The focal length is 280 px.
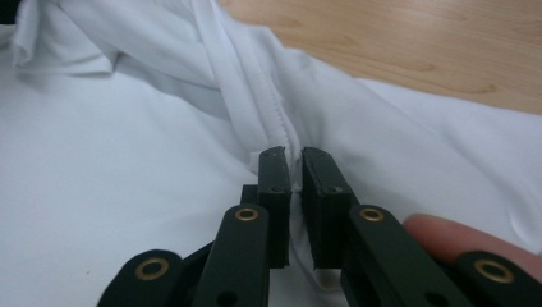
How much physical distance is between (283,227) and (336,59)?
117mm

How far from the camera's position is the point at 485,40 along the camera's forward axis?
0.569 ft

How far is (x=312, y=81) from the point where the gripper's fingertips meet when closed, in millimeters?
37

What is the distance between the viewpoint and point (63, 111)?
0.123m

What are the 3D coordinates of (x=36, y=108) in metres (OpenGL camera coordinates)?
(-0.113, 0.022, -0.134)

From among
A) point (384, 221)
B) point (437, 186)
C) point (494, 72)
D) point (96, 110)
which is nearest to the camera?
point (384, 221)

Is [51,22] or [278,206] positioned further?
[51,22]

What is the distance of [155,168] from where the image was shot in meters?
0.100

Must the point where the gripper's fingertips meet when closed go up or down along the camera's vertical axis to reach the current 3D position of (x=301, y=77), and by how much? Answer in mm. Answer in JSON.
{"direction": "up", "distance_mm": 37}

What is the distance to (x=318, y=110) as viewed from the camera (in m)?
0.112

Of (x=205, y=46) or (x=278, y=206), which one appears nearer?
(x=278, y=206)

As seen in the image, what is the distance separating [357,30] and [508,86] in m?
0.090

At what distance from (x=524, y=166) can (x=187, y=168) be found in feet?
0.430

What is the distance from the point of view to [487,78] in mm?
157

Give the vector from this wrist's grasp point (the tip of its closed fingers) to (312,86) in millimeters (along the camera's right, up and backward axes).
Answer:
(8, 34, -1)

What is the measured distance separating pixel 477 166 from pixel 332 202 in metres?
0.075

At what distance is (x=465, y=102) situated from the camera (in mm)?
146

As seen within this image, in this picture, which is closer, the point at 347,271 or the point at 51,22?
the point at 347,271

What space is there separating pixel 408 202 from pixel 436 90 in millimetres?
88

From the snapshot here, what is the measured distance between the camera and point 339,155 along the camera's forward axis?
107 millimetres

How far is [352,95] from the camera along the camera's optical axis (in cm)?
11.8

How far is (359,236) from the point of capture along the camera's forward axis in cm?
6.4

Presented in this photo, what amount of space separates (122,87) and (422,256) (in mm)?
135

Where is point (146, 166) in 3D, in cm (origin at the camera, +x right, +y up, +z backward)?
(-4.5, -0.5, -10.0)

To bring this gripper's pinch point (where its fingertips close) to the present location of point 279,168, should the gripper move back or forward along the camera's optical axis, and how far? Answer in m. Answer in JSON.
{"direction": "back", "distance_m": 0.025}

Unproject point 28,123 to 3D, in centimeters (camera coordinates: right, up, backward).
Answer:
(-11.4, 1.4, -13.0)

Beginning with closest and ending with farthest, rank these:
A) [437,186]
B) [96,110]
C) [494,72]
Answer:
[437,186], [96,110], [494,72]
